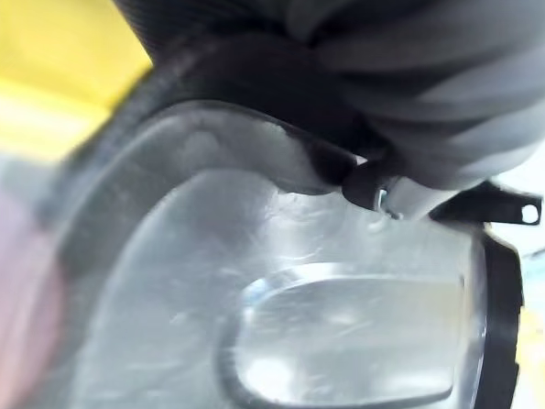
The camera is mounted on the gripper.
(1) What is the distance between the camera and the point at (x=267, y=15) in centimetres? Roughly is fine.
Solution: 8 cm
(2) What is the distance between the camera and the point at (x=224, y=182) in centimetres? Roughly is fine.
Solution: 11 cm
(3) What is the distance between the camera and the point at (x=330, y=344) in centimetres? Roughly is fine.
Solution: 13 cm
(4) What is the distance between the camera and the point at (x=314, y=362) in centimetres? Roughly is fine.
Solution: 13 cm
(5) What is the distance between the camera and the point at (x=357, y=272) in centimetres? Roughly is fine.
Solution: 14 cm
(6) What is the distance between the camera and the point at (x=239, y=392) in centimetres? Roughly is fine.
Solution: 11 cm
